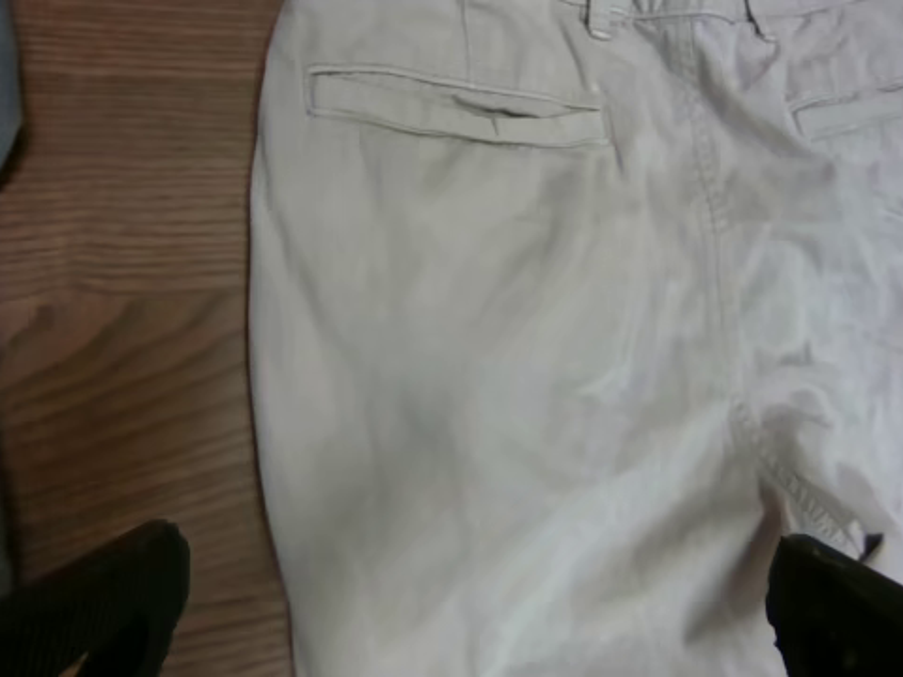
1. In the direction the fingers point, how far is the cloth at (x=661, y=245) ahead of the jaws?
24.1 centimetres
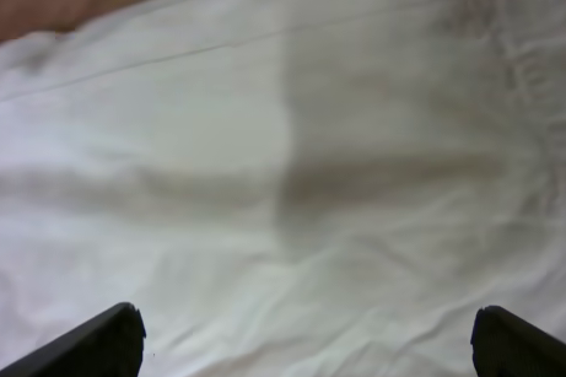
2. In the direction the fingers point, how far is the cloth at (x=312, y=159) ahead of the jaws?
10.2 centimetres
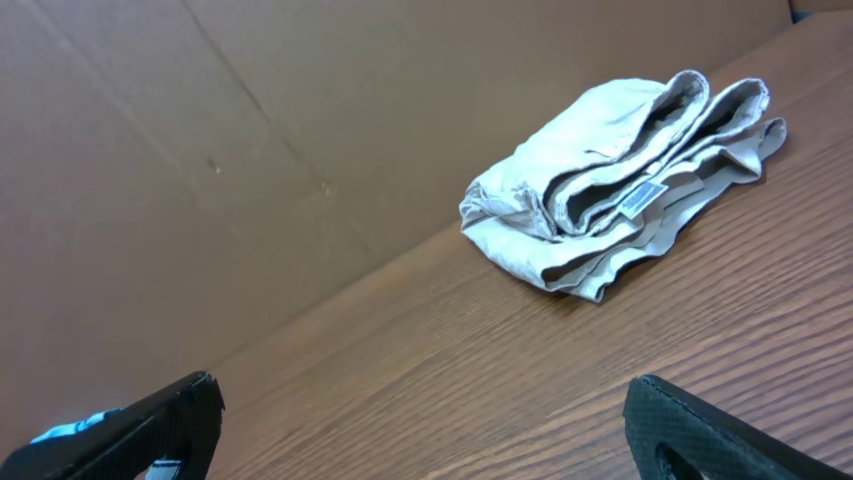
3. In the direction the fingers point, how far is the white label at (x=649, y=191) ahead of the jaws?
26.6 centimetres
